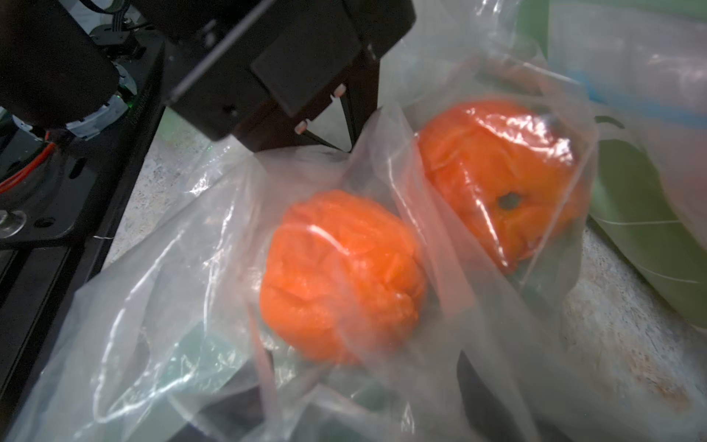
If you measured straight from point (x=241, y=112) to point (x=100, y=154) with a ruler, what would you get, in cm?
~16.5 cm
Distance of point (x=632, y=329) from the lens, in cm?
Depth: 12.3 cm.
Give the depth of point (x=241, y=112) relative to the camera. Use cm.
Around 6.4 cm.
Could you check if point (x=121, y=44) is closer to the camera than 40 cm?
Yes.
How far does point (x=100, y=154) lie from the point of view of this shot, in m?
It's 0.158 m away.
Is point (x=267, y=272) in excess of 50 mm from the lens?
Yes.
